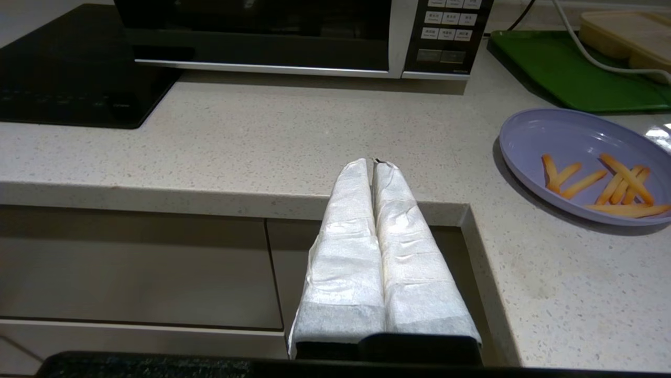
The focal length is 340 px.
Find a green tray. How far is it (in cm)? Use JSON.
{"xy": [595, 91], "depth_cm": 51.9}
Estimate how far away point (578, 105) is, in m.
0.479
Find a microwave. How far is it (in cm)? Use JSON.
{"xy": [369, 38], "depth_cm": 44.4}
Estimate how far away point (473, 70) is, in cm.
55.7
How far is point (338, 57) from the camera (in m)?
0.462
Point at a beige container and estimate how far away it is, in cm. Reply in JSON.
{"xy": [627, 34], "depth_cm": 60.3}
